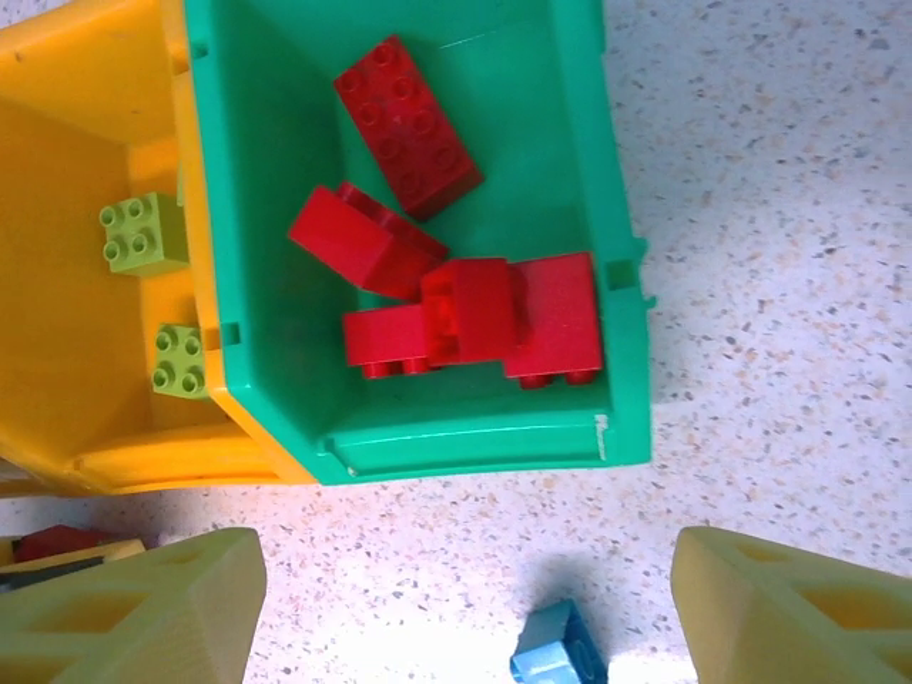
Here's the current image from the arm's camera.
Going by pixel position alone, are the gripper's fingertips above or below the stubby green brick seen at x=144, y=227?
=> below
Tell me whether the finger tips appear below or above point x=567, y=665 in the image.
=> above
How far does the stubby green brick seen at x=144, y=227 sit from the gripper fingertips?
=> 23.4 cm
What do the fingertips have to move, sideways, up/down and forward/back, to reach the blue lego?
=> 3.2 cm right / 10.4 cm down / 5.6 cm forward
